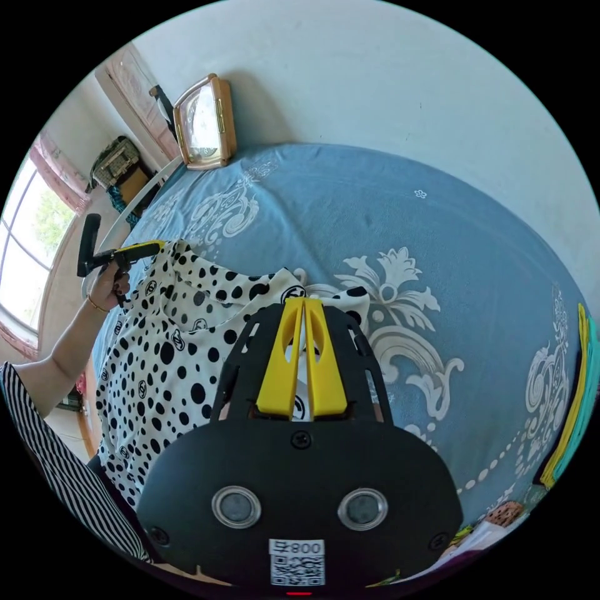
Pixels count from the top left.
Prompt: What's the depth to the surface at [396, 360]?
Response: 176 millimetres

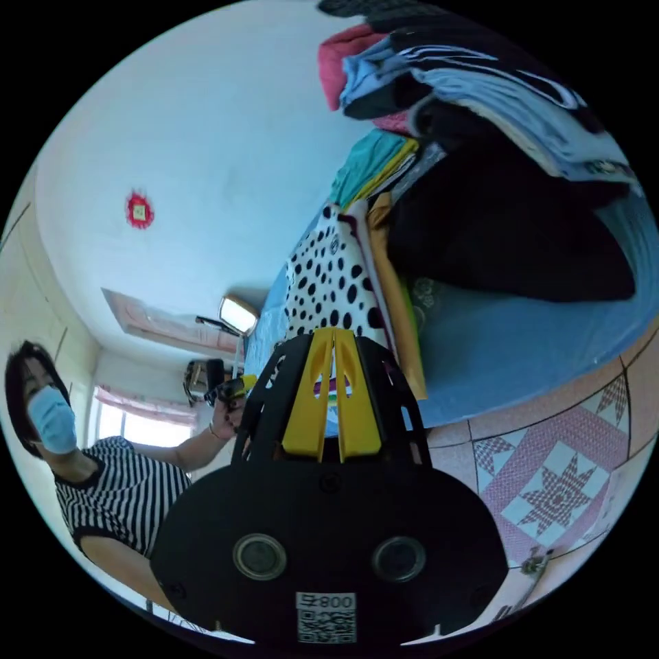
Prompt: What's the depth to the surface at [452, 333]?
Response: 254 millimetres

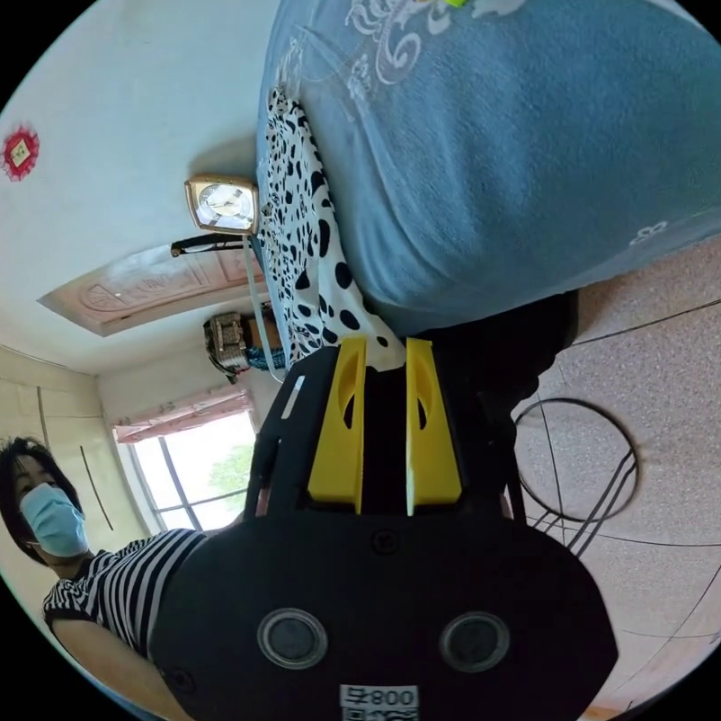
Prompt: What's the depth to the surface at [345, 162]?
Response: 176 millimetres

